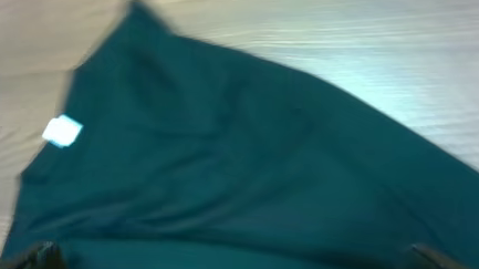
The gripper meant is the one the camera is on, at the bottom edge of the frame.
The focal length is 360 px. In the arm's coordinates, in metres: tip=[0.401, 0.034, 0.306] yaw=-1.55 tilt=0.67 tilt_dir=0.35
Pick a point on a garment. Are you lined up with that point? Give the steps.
Garment: at (236, 200)
Where the gripper would land if lowered vertically: (300, 215)
Error right in the image ~ -0.074 m
Error up in the image ~ 0.016 m
Image right, in the arm's axes = (cos(yaw), sin(yaw)) = (cos(-1.55), sin(-1.55)) = (0.021, -1.000)
Image up, in the arm's axes = (-sin(yaw), cos(yaw)) = (1.000, 0.021)
Move = error right * image right + error up * image up = -0.074 * (0.021, -1.000) + 0.016 * (1.000, 0.021) = (0.014, 0.074) m
New position = tip + move = (0.401, 0.034) + (0.014, 0.074) = (0.415, 0.108) m
Length of the move = sqrt(0.014**2 + 0.074**2) = 0.075 m
Lined up (within 0.02 m)? 0.075 >= 0.02, so no
